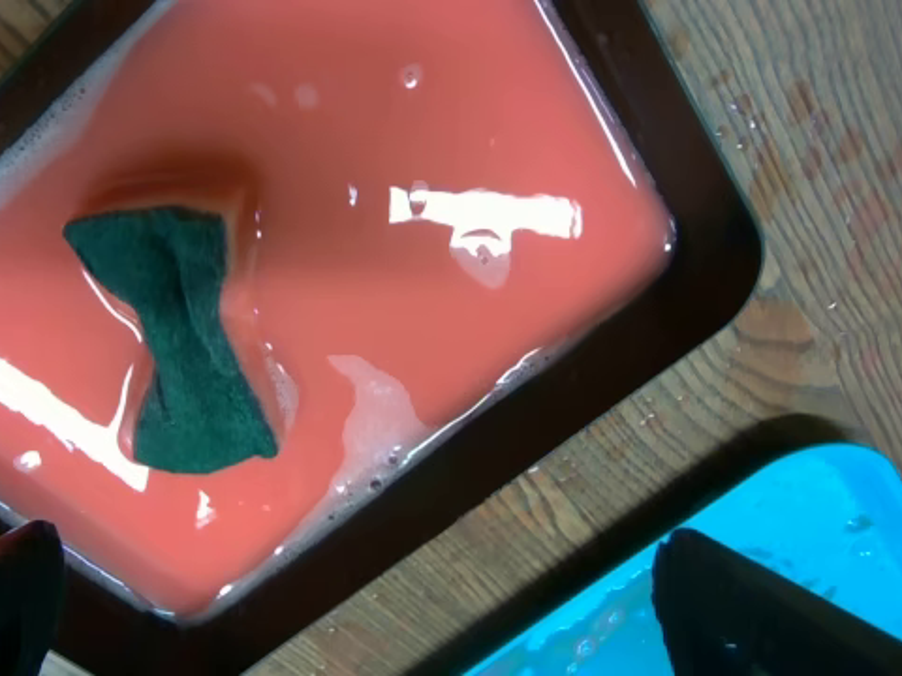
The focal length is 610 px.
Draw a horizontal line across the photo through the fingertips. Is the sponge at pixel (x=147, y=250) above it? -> Yes.
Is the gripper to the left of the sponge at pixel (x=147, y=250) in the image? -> No.
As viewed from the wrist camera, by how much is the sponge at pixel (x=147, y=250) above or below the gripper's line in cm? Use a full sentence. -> The up/down offset of the sponge at pixel (x=147, y=250) from the tool axis, in the gripper frame, is 2.0 cm up.
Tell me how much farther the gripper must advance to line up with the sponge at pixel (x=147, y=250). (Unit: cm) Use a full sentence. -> The remaining forward travel before the fingers are even with the sponge at pixel (x=147, y=250) is 9.3 cm.
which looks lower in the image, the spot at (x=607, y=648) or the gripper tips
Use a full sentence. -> The spot at (x=607, y=648) is lower in the image.
